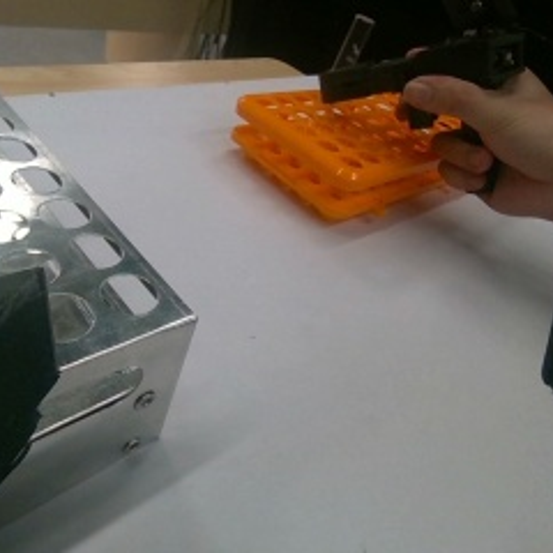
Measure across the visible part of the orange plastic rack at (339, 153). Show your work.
Actual size ≈ 14.8 cm
Edges: (246, 151), (435, 161)
Apparent size = √((435 - 246)² + (161 - 151)²) = 189 px
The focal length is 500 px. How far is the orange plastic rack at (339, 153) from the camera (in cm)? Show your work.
Depth = focal length · actual size / apparent size = 500 · 14.8 / 189 = 39.2 cm
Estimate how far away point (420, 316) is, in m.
0.32
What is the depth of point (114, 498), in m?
0.18
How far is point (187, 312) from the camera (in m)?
0.17
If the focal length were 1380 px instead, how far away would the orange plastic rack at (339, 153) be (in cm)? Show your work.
Depth = focal length · actual size / apparent size = 1380 · 14.8 / 189 = 108.1 cm
